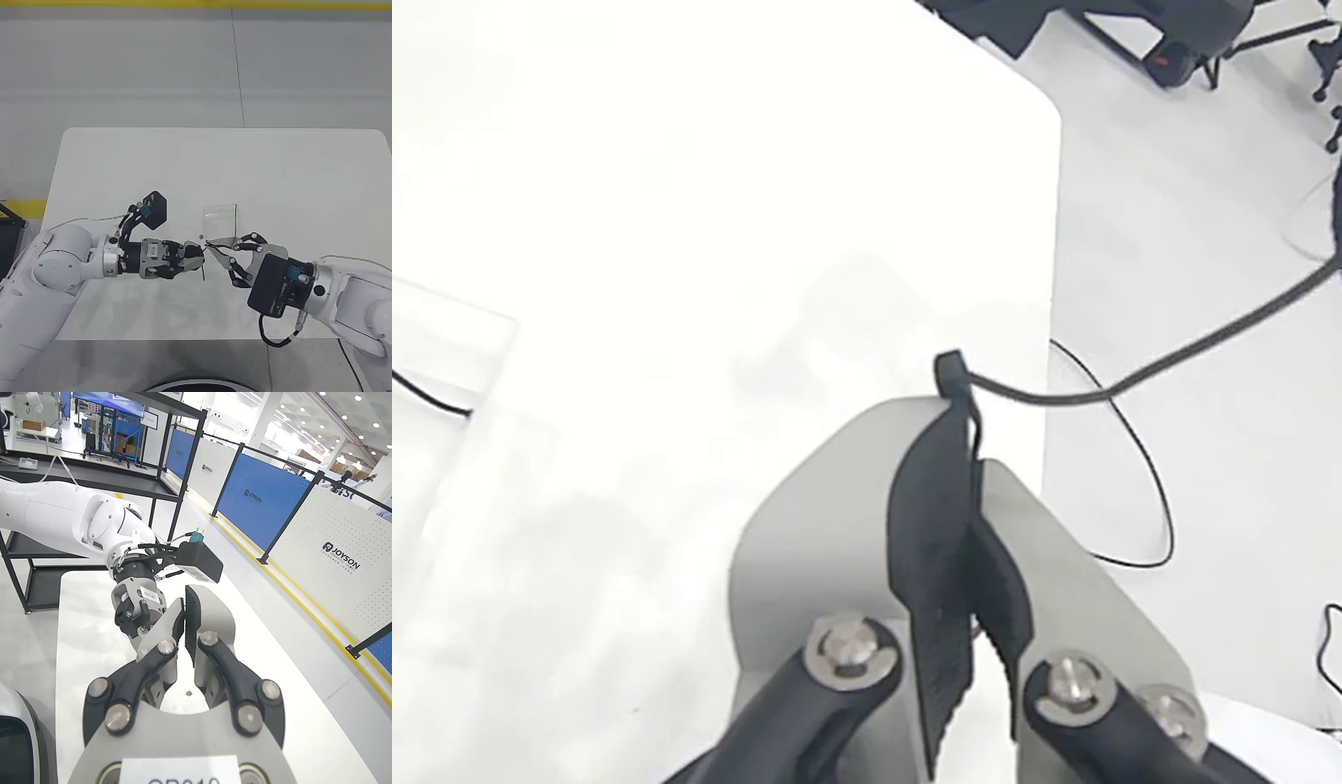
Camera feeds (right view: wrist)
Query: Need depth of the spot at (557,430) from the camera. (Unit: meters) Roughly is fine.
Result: 0.31
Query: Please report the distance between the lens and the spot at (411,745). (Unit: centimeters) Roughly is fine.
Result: 23
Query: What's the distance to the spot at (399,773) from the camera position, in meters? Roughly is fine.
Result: 0.22
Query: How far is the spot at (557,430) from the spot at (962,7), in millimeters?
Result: 1013
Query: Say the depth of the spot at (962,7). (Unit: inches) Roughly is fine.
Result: 45
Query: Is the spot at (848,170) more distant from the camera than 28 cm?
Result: yes
